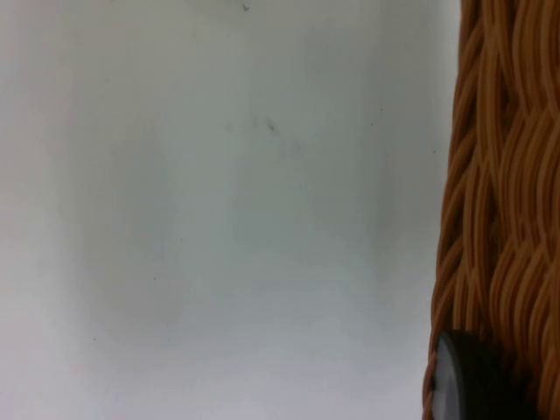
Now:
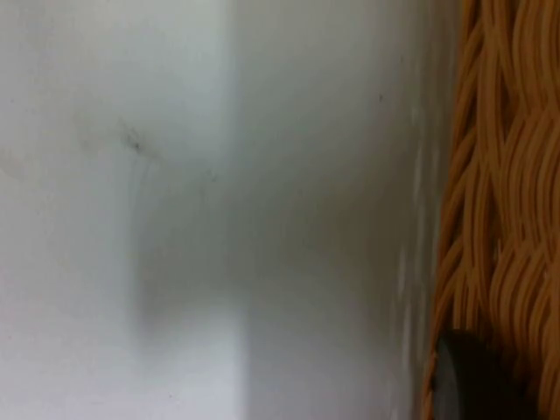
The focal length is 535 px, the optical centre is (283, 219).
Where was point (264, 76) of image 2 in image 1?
[321, 110]
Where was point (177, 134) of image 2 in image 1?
[285, 128]
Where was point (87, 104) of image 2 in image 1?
[254, 111]
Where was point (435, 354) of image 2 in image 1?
on the gripper
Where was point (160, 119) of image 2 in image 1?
[279, 121]
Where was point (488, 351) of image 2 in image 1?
on the gripper
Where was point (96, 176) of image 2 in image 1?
[253, 139]
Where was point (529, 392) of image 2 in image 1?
on the gripper
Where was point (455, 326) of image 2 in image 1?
on the gripper
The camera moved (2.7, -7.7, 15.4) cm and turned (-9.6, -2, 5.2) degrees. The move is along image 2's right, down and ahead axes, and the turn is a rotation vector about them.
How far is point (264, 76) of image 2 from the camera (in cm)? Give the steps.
Match in image 1: (321, 110)
Lens distortion: small
Corrected for the turn = (321, 110) rotated by (9.6, 2, -5.2) degrees = (327, 8)
Disparity in y = 8 − 76 = -68 px
Pixels from centre = 8 − 219 = -211 px
Depth = (focal length × move down − pixels from centre × move ahead) / disparity = (535 × (-7.7) − (-211) × 15.4) / (-68) = (-4119.5 − (-3249.4)) / (-68) = -870.1 / (-68) = 12.8 cm
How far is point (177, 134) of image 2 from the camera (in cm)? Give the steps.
Match in image 1: (285, 128)
Lens distortion: small
Corrected for the turn = (285, 128) rotated by (9.6, 2, -5.2) degrees = (291, 32)
Disparity in x = 291 − 177 = 114 px
Pixels from centre = 291 − 283 = 8 px
Depth = (focal length × move right − pixels from centre × move ahead) / disparity = (535 × 2.7 − 8 × 15.4) / 114 = (1444.5 − 123.2) / 114 = 1321.3 / 114 = 11.6 cm
